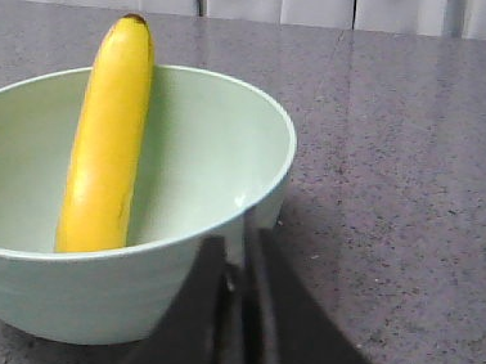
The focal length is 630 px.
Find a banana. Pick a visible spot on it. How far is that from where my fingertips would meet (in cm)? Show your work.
Where the fingertips would meet: pixel (239, 281), depth ≈ 11.7 cm
Banana: pixel (95, 210), depth ≈ 34.9 cm
Ahead = object depth - fingertip depth = 34.9 - 11.7 = 23.2 cm
Right of the fingertips ≈ -7.9 cm
Down from the fingertips ≈ 2.4 cm
Distance = √(ahead² + right² + down²) = √(23.2² + (-7.9)² + 2.4²) = 24.6 cm
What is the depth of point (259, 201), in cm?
27.8
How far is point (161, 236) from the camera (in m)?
0.39
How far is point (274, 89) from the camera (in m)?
0.61
